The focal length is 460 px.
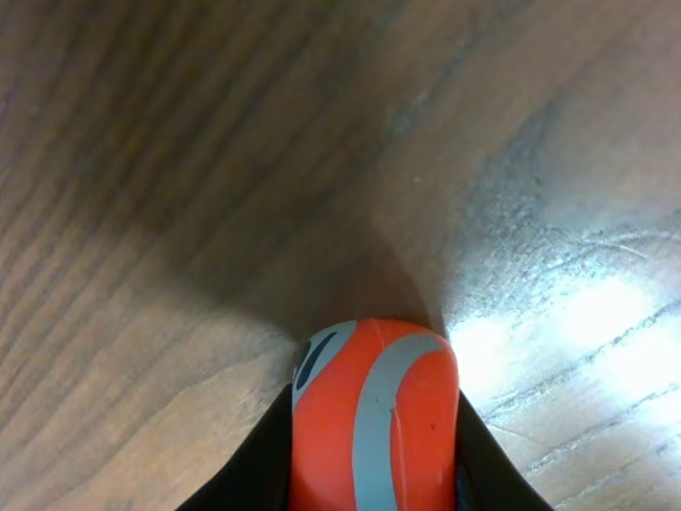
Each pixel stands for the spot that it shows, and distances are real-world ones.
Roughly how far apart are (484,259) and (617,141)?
35mm

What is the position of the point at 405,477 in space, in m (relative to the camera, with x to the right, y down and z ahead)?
(0.010, 0.035, 0.071)

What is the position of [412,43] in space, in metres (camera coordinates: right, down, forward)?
(0.013, -0.039, 0.083)

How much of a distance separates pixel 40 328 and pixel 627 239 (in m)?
0.140

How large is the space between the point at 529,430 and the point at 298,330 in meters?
0.066

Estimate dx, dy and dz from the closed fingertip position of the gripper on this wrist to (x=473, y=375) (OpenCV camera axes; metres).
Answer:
(0.027, -0.005, 0.017)

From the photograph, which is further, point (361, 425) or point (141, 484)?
point (141, 484)

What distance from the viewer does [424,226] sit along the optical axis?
0.097 meters

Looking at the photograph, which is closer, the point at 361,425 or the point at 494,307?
the point at 361,425

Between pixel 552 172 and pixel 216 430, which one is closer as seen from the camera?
pixel 552 172

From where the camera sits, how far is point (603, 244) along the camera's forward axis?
0.094m

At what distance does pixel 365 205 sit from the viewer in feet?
0.318

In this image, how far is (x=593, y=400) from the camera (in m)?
0.111

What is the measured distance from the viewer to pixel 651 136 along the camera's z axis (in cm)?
8.5

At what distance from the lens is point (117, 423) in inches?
5.15

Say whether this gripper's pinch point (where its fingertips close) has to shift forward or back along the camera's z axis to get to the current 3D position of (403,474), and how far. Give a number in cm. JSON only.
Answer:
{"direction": "back", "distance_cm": 2.3}

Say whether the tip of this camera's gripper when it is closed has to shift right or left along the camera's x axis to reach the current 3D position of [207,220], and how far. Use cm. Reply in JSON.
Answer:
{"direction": "left", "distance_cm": 3.5}

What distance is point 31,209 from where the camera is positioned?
106 mm

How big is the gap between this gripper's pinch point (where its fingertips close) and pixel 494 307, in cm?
3.8

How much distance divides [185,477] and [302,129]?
107mm

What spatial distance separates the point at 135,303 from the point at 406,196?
0.229ft

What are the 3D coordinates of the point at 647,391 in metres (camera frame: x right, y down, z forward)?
(0.076, 0.033, 0.108)

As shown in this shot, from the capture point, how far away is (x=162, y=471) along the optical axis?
0.449ft

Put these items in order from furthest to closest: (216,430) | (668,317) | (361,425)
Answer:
(216,430) → (668,317) → (361,425)

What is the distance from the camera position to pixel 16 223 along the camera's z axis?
0.355 feet

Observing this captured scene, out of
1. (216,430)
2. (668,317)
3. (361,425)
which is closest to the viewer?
(361,425)

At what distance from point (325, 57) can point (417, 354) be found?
2.28 inches
